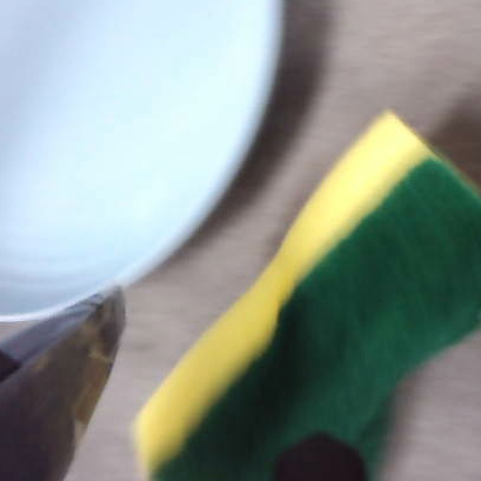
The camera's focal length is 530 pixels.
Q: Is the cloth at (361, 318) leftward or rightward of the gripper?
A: right
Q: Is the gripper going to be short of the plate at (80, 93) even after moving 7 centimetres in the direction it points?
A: yes
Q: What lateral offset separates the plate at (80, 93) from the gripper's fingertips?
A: left: 8.7 centimetres
